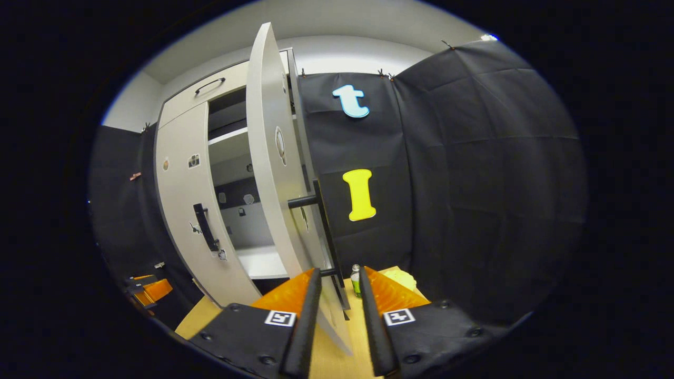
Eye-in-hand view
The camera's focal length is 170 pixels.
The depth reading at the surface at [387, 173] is 914 mm.
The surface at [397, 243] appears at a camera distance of 998 mm.
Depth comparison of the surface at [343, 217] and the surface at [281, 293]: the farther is the surface at [343, 217].
